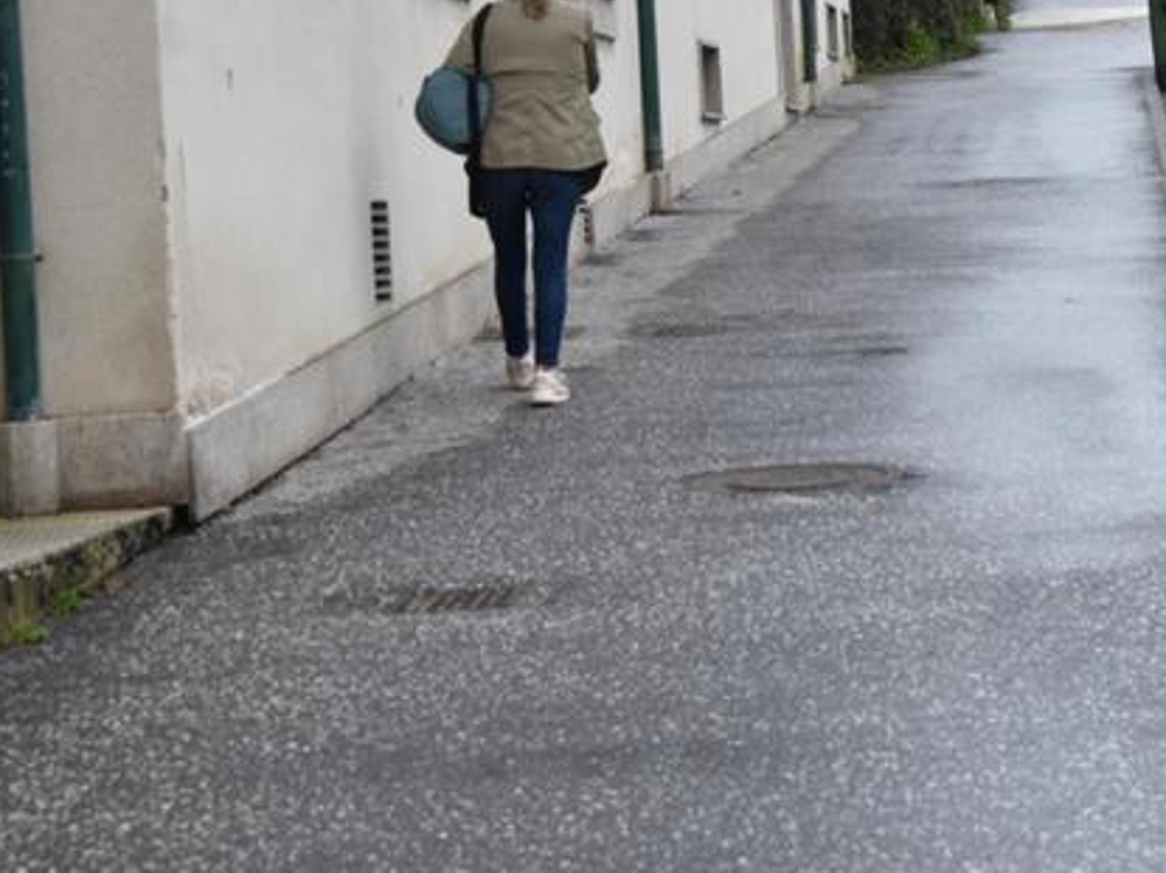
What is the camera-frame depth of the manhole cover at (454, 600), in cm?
758.0
